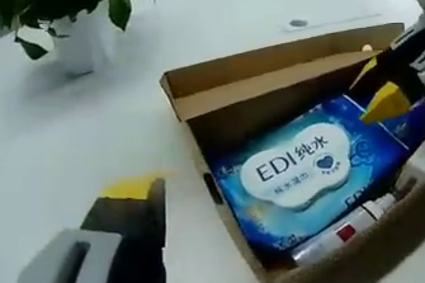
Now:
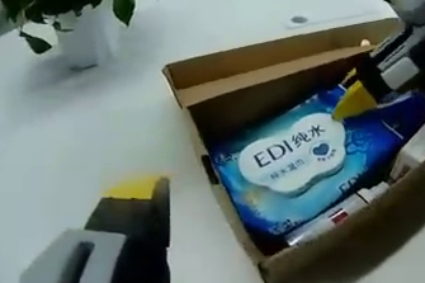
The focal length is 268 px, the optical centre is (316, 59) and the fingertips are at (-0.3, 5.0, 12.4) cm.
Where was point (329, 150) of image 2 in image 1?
[333, 163]
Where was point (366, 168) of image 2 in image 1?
[371, 180]
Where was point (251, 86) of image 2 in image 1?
[254, 97]
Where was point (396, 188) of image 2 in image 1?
[403, 203]
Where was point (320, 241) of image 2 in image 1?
[327, 259]
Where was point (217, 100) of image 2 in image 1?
[218, 113]
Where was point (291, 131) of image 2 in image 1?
[294, 142]
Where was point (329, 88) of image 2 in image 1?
[332, 97]
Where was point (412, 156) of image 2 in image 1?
[419, 168]
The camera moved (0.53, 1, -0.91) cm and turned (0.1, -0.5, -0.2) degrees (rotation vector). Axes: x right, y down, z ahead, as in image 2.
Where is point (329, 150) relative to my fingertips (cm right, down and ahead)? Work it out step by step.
Match in image 1: (333, 163)
Lens distortion: too large to triangulate
Estimated depth ≈ 23.9 cm
Right of the camera ≈ 1.2 cm
Down from the camera ≈ 8.5 cm
Offset = (right, down, depth) - fingertips = (1.2, 8.5, 23.9) - (-0.3, 5.0, 12.4) = (1.5, 3.5, 11.5) cm
Would the fingertips close on that exact spot? no
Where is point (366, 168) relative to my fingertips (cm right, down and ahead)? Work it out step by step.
Match in image 1: (371, 180)
Lens distortion: too large to triangulate
Estimated depth ≈ 22.4 cm
Right of the camera ≈ 4.5 cm
Down from the camera ≈ 9.8 cm
Offset = (right, down, depth) - fingertips = (4.5, 9.8, 22.4) - (-0.3, 5.0, 12.4) = (4.8, 4.8, 10.0) cm
Would the fingertips close on that exact spot? no
